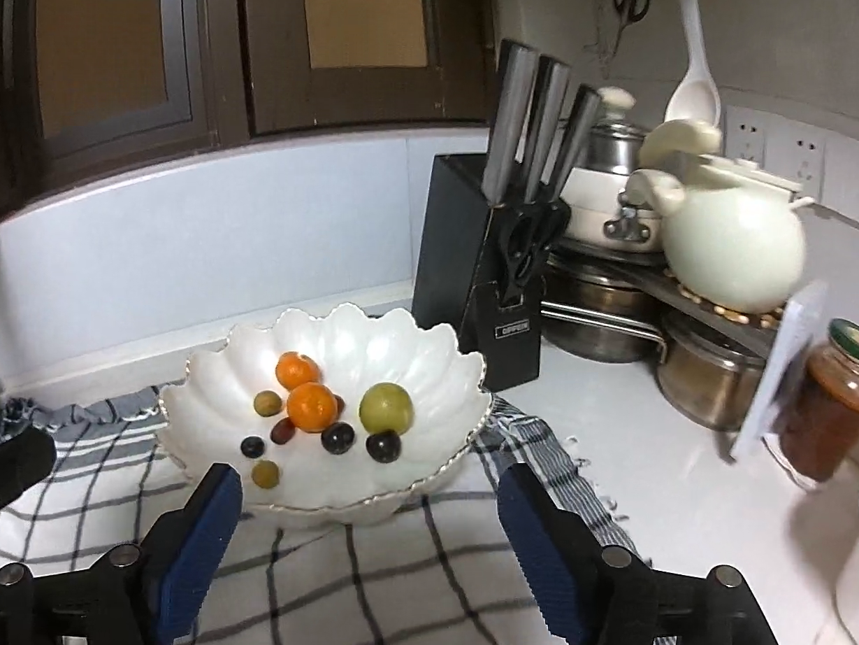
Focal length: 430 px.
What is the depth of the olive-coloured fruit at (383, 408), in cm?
37.5
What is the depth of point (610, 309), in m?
0.434
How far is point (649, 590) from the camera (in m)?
0.060
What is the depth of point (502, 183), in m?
0.318
